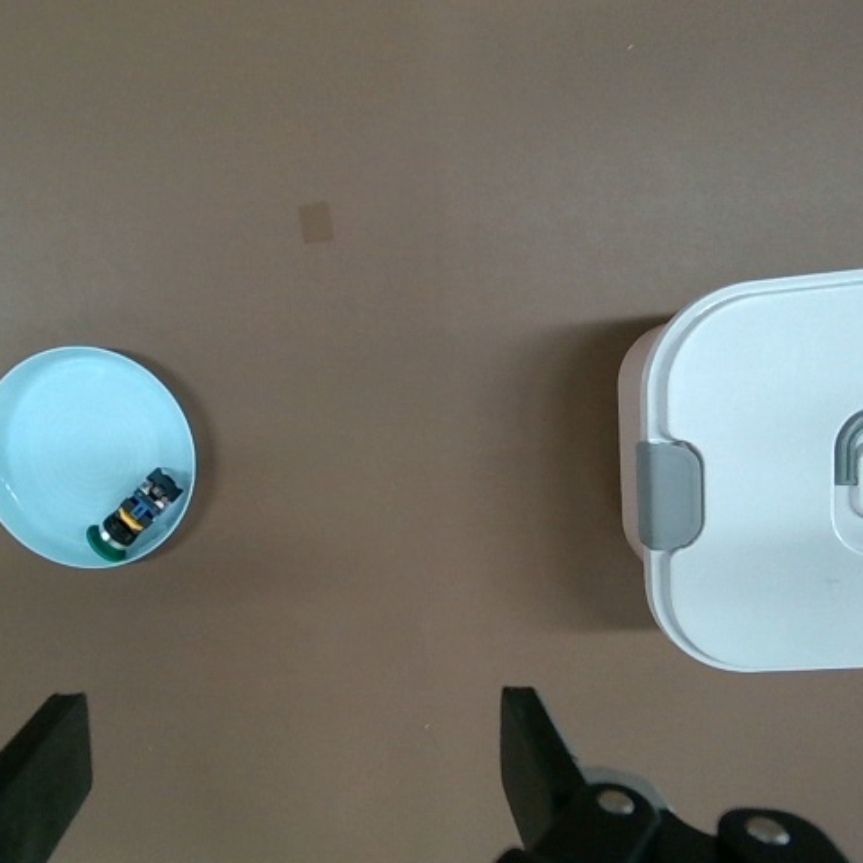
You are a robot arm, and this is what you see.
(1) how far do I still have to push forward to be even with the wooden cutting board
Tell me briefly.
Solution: I can't tell, because I don't see any wooden cutting board.
